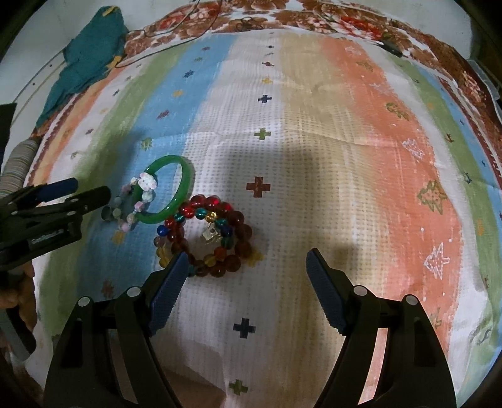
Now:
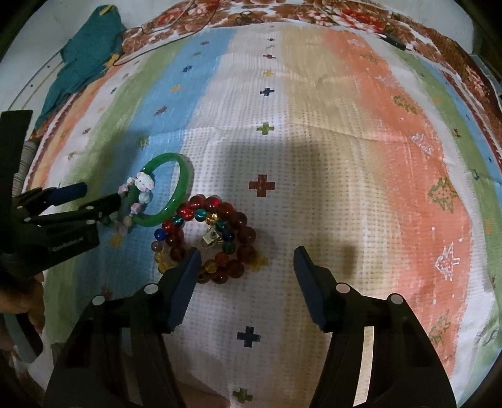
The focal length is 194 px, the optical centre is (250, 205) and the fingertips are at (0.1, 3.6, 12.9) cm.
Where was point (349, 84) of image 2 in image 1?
[343, 91]
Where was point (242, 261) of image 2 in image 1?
[239, 255]
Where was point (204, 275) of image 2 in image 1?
[203, 268]
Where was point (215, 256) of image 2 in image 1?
[214, 251]
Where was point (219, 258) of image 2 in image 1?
[218, 252]
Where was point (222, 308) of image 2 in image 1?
[220, 300]
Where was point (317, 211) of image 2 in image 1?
[309, 210]
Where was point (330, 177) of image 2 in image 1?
[322, 179]
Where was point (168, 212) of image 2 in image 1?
[170, 210]
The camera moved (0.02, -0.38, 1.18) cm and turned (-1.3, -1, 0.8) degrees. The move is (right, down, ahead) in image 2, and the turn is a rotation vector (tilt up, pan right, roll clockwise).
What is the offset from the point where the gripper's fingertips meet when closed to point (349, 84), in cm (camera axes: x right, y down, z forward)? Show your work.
Same point in image 1: (343, 91)
Lens distortion: too large to triangulate
Depth ~ 19.2 cm
Right of the camera ~ 12.9 cm
Down from the camera ~ -15.7 cm
Offset = (right, down, depth) - fingertips = (12.9, -15.7, 19.2) - (0.1, 3.6, 12.9) = (12.8, -19.3, 6.3) cm
Between the fingers? no
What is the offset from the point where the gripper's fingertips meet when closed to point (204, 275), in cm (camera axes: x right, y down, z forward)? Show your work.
Same point in image 1: (203, 268)
Lens distortion: small
With the camera's turn undone = (203, 268) rotated by (1.3, 1, -0.8) degrees = (208, 264)
Disparity in y = 264 - 275 = -11 px
Pixels from centre = 264 - 205 = 59 px
Depth = (focal length * move down - pixels from centre * move ahead) / disparity = (194 * (-0.38) - 59 * 1.18) / (-11) = (-73.72 - 69.62) / (-11) = -143.34 / (-11) = 13.0 cm
Right of the camera ~ -3.3 cm
Down from the camera ~ 5.1 cm
Offset = (right, down, depth) - fingertips = (-3.3, 5.1, 13.0) - (0.1, 3.6, 12.9) = (-3.4, 1.5, 0.1) cm
Between the fingers? maybe
